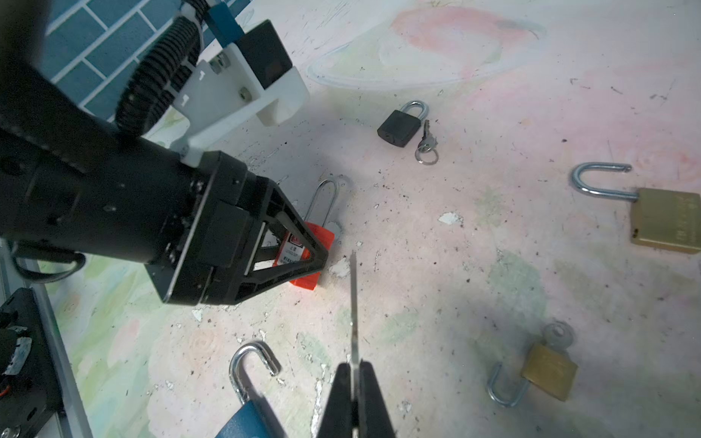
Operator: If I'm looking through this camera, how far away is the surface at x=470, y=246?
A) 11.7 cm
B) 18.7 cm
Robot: B) 18.7 cm
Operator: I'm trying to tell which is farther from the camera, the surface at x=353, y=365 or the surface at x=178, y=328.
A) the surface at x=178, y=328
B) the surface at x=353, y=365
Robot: A) the surface at x=178, y=328
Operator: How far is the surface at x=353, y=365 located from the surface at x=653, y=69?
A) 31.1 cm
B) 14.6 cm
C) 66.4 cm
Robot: A) 31.1 cm
